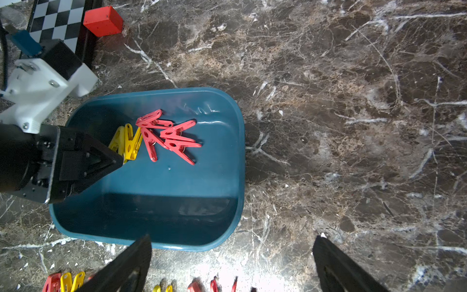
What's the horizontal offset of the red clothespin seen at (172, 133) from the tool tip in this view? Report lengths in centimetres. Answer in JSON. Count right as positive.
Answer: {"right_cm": -8.9}
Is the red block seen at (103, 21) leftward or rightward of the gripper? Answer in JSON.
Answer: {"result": "left"}
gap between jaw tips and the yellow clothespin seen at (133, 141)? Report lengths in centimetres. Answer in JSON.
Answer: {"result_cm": 22.9}
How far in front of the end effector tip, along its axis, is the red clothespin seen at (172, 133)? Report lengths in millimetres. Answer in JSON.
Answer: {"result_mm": 167}
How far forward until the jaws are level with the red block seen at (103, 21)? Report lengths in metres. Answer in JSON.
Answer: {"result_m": 0.305}
